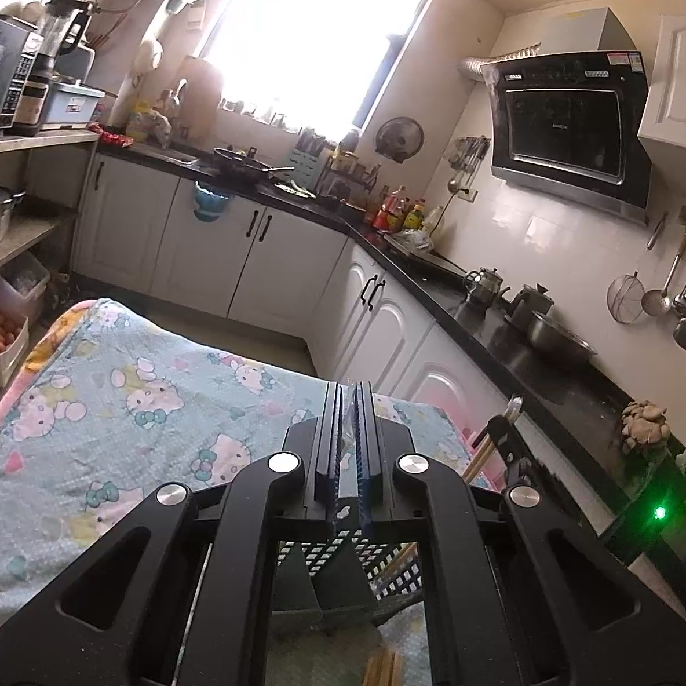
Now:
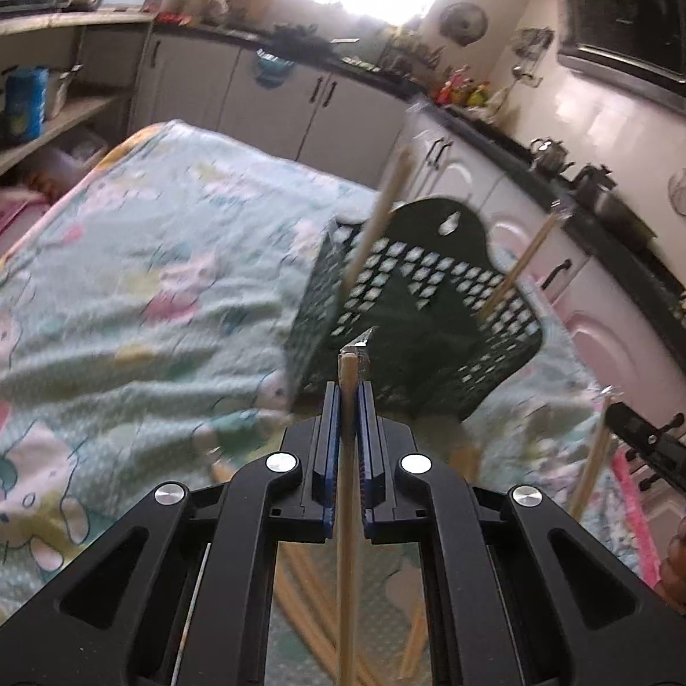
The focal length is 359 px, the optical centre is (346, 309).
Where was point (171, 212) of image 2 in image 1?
[98, 438]
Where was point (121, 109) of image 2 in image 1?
[66, 232]
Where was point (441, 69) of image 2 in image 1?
[377, 189]
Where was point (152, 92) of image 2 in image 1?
[95, 217]
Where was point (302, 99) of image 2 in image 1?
[238, 233]
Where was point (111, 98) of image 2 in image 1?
[55, 223]
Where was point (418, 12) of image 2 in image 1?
[355, 130]
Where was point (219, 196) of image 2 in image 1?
[142, 411]
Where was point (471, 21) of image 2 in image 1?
[407, 137]
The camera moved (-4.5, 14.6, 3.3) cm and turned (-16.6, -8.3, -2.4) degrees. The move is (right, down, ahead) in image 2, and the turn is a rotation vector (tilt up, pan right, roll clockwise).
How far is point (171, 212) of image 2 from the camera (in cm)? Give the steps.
In image 1: (98, 438)
Lens distortion: too large to triangulate
Depth by eye ≈ 36.7 cm
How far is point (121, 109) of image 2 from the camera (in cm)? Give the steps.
In image 1: (66, 232)
Lens distortion: too large to triangulate
Depth by eye ≈ 117.1 cm
